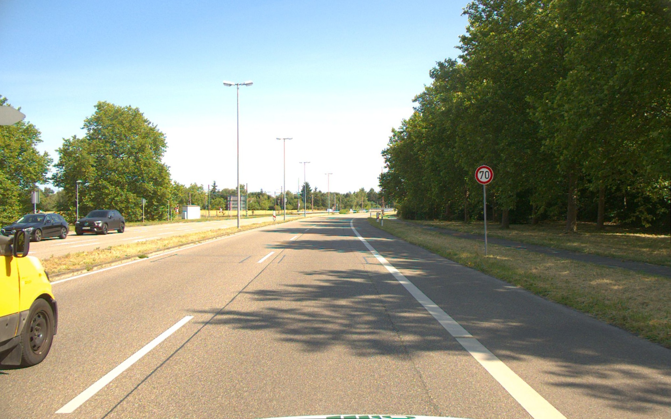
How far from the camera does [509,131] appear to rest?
3084cm

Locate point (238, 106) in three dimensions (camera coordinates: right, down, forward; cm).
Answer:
(-747, -694, 4119)

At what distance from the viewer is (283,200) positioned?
72734mm

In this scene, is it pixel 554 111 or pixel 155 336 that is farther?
pixel 554 111

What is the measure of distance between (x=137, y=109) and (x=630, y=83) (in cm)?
7122

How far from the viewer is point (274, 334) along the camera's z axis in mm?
7023

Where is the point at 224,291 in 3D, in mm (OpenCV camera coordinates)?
(-2209, 1544, 10743)

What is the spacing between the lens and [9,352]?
197 inches

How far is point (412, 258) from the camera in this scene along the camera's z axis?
60.4ft

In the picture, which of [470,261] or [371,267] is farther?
[470,261]

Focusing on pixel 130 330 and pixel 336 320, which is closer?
pixel 130 330

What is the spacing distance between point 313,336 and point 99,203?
77369 millimetres

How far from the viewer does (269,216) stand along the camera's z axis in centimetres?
6194

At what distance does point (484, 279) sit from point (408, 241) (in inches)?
581

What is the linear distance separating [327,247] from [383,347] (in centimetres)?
1660

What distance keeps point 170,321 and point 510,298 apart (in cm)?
587

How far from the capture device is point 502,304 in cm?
936

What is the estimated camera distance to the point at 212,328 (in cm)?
739

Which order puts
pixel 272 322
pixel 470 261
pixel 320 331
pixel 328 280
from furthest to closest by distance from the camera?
pixel 470 261 → pixel 328 280 → pixel 272 322 → pixel 320 331

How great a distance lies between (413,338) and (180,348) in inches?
109

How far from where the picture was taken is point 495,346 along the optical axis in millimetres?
6523

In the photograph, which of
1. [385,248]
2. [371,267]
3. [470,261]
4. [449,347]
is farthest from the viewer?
[385,248]

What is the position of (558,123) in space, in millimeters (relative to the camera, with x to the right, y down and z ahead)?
(9188, -3331, 23872)
